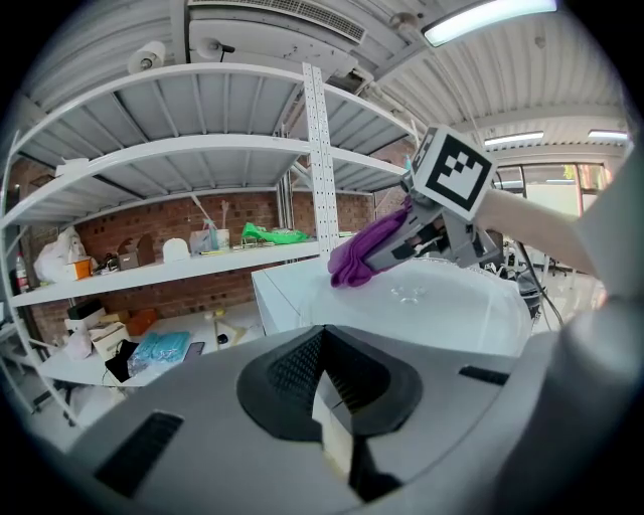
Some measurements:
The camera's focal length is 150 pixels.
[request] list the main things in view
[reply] gripper jaws, purple cloth, marker cube, white table, metal shelves, brick wall, ceiling lights
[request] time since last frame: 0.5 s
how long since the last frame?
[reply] 0.5 s
[request] The spot at pixel column 331, row 134 — depth in centimetres? Answer in JSON.
[reply] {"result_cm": 106.7}
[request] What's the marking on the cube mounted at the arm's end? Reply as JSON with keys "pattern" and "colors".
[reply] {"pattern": "square fiducial marker", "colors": ["black", "white"]}
[request] whats closer to the camera the spot at pixel column 250, row 246 or the point at pixel column 362, row 250
Answer in JSON.
[reply] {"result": "point at pixel column 362, row 250"}
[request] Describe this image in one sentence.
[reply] A wrist-camera view of a workshop with metal shelving against a brick wall, a white table, and another gripper holding a purple cloth.
[request] I'd like the distance from the camera to the spot at pixel column 254, row 161. Give it in centimetres. Answer in JSON.
[reply] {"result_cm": 63.4}
[request] What's the 3D distance the point at pixel column 362, row 250 to the spot at pixel column 274, row 243 in centimetres? Answer in JSON.
[reply] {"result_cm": 48.6}
